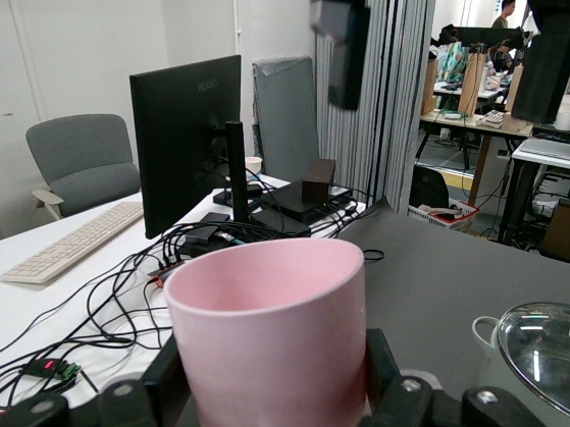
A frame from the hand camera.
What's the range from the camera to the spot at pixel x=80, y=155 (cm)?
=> 192 cm
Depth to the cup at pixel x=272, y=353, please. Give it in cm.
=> 11 cm
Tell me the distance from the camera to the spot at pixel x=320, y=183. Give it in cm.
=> 118 cm
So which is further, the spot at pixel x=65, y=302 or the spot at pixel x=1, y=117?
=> The spot at pixel x=1, y=117
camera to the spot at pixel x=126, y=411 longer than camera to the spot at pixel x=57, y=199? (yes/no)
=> No
